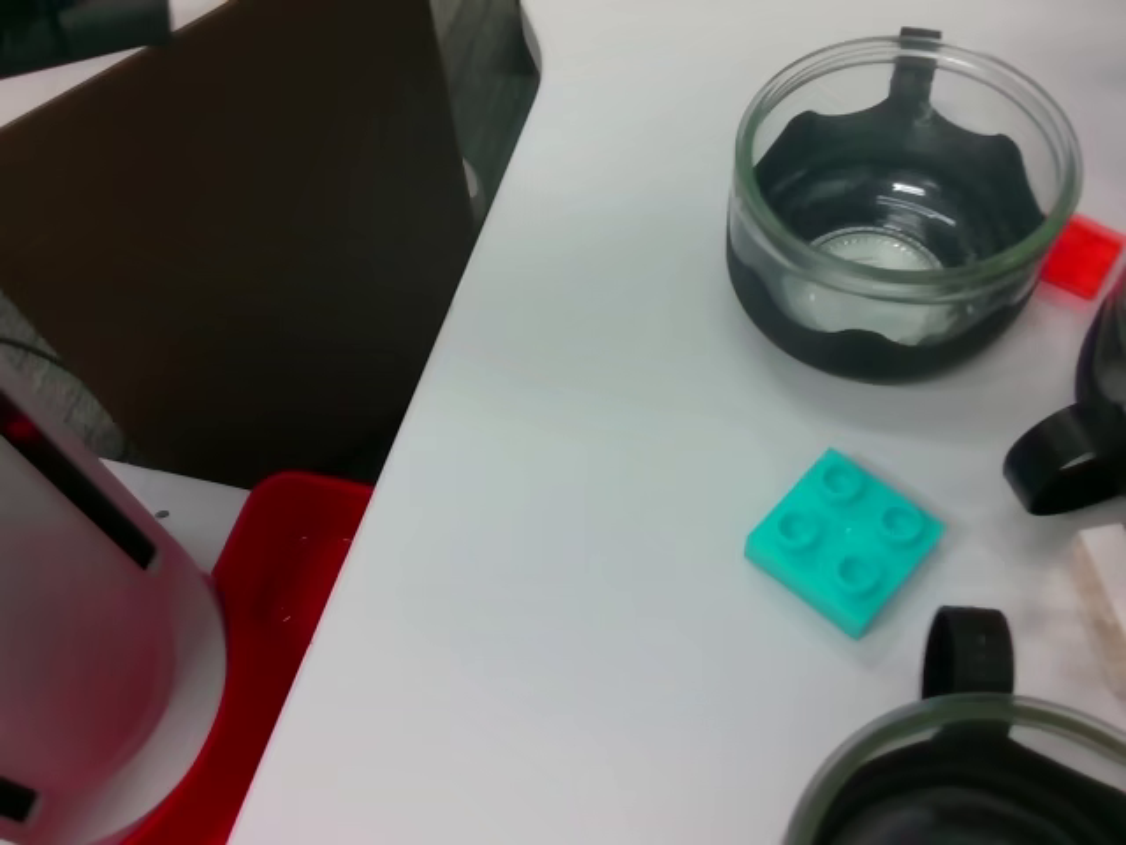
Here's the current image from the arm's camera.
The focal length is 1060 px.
After a horizontal flip of this frame, like a selfie preview, where would the teal block at pixel <845, 537> appear: right or left?
=> Left
A crop window starts centred on the image; to bring it closer to the teal block at pixel <845, 537>, should it slide right or left?
=> Right
